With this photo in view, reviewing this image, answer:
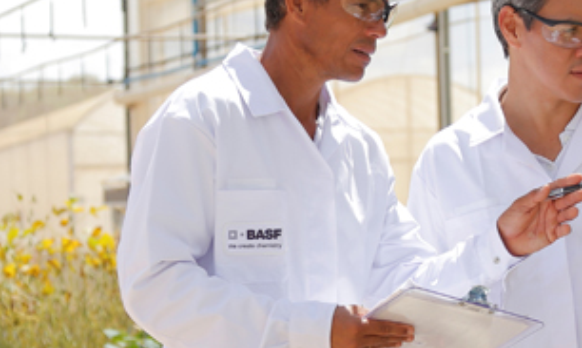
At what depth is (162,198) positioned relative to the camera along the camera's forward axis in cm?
211

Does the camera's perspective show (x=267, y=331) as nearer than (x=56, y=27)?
Yes

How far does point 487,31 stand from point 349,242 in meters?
7.73

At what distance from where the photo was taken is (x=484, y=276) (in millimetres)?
2134

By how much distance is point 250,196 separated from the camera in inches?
85.4

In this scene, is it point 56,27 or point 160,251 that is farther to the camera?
point 56,27

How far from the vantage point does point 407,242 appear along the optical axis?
7.78ft

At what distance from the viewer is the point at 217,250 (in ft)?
7.06

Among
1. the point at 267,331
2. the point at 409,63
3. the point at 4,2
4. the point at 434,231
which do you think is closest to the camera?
the point at 267,331

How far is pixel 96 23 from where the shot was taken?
1907 cm

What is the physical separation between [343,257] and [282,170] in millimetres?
196

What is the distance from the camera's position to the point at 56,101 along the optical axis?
756 inches

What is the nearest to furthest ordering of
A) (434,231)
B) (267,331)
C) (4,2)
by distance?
(267,331) < (434,231) < (4,2)

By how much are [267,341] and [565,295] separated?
1.68 feet

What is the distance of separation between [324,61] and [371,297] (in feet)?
1.40

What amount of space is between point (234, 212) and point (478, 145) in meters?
0.48

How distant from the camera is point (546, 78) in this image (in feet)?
7.23

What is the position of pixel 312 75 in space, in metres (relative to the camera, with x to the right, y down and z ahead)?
(0.04, -0.17, 2.27)

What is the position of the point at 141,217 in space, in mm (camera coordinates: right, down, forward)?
(-240, 71, 2126)

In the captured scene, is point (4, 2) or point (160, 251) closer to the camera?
point (160, 251)

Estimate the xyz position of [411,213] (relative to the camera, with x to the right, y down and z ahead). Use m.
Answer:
(0.23, 0.08, 2.50)

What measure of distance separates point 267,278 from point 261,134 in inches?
9.7

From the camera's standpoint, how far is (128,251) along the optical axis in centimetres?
214
